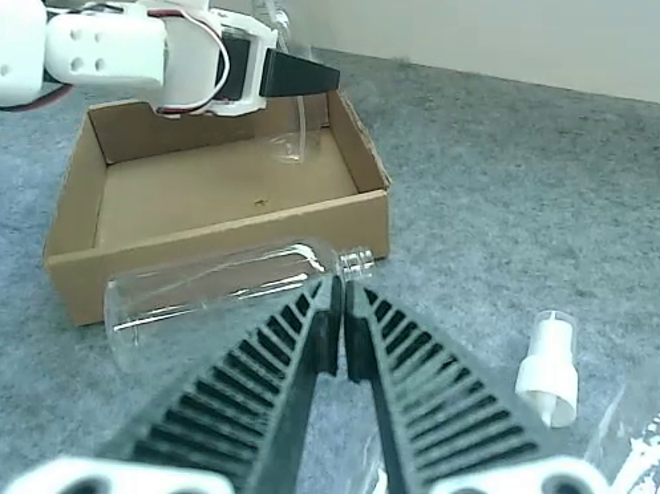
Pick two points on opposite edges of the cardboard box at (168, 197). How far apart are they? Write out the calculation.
Actual span ≈ 15.7 cm
Edge pixels: (51, 224), (375, 151)
Apparent span = √((375 − 51)² + (224 − 151)²) = 332 px
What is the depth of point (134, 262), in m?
0.259
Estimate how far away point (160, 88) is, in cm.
26.4
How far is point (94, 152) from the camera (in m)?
0.365
